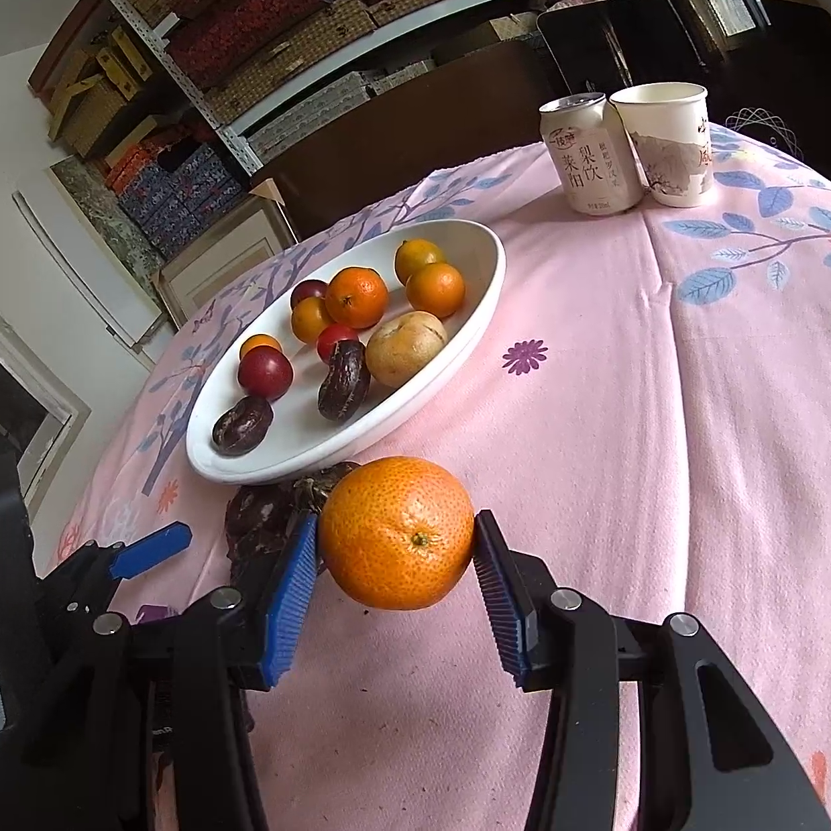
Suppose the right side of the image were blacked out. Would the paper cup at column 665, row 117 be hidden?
yes
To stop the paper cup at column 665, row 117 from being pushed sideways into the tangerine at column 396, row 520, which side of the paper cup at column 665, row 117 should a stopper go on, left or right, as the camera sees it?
left
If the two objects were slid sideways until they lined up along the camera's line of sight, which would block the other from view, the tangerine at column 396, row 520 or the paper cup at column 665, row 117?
the tangerine
